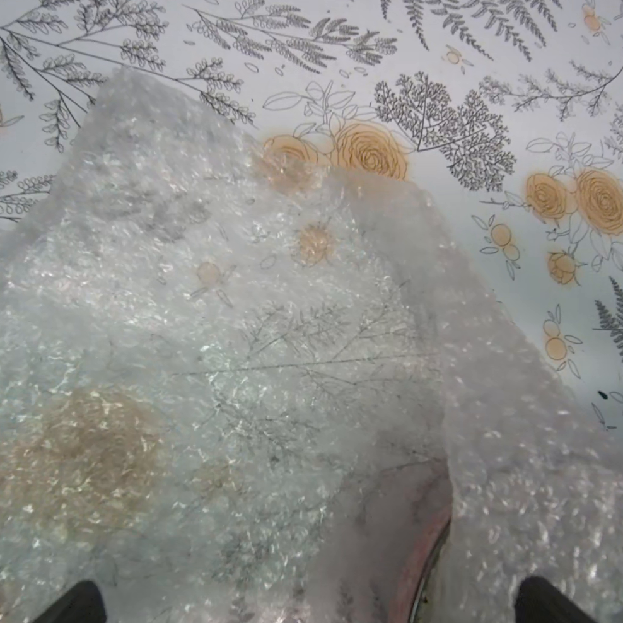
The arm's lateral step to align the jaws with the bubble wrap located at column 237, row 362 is 26mm to the left.
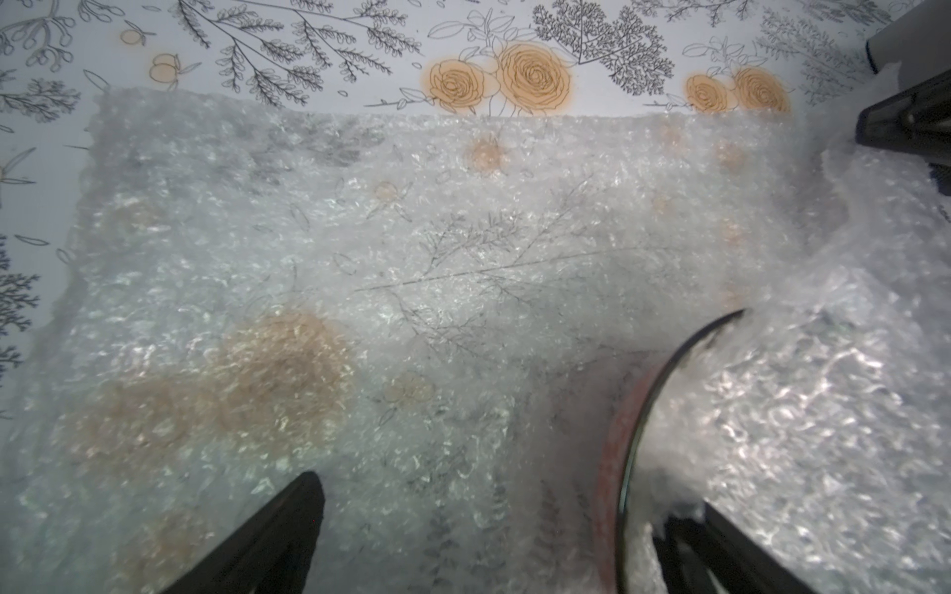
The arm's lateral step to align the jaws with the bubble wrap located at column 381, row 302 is 38mm to the left.
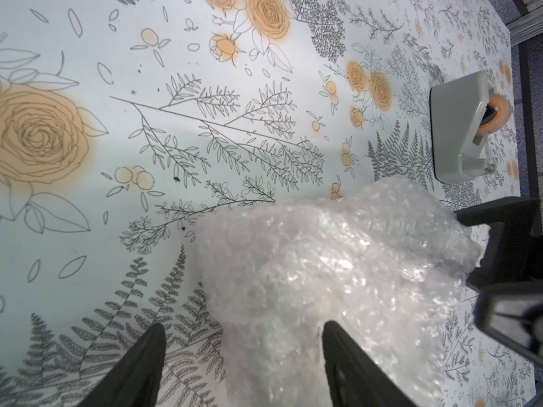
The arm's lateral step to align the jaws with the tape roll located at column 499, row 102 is 290mm to the right.
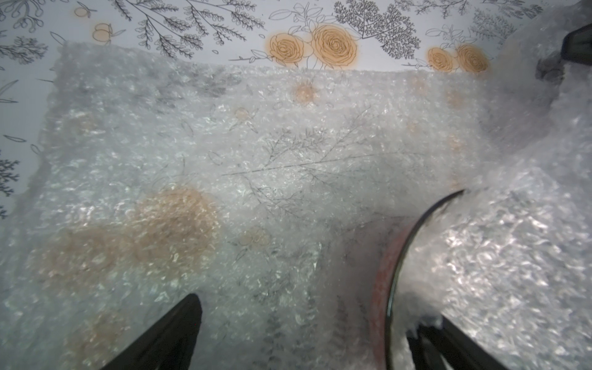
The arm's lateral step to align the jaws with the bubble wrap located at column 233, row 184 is 40mm to the left.
